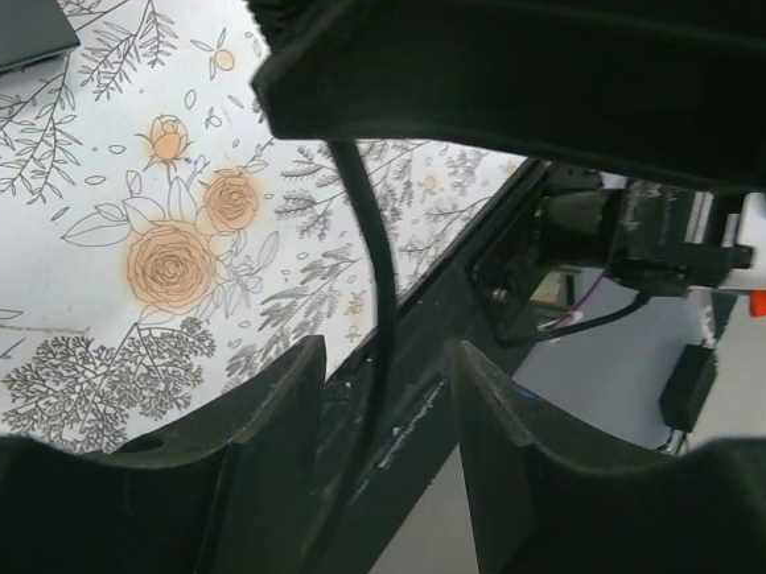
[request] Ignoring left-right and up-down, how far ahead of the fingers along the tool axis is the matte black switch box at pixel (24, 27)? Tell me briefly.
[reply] Approx. 3 in.
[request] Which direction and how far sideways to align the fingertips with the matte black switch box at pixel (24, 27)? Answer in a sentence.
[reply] It comes to 5 in left.
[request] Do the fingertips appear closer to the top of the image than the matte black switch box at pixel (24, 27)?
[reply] No.
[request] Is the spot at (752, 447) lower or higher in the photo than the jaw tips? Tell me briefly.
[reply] The spot at (752, 447) is lower in the photo.
